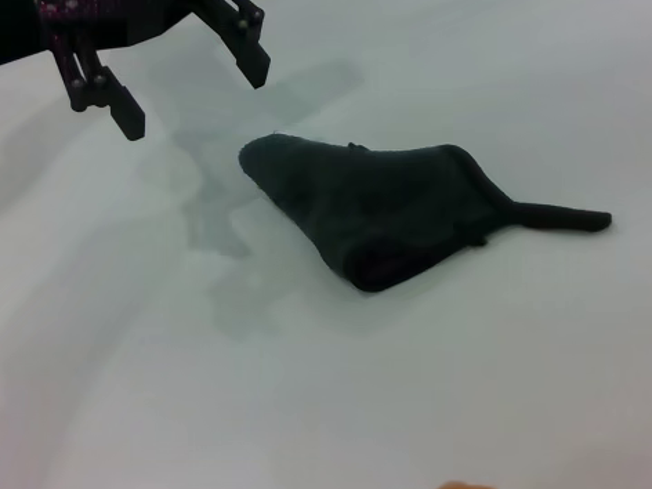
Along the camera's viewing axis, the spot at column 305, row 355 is 365 mm out.
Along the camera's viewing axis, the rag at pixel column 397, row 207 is 395 mm out.
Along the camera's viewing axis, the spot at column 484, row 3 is 587 mm out.
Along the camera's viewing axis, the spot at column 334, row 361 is 359 mm out.
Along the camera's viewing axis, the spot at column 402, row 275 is 384 mm out.
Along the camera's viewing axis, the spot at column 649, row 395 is 312 mm out.
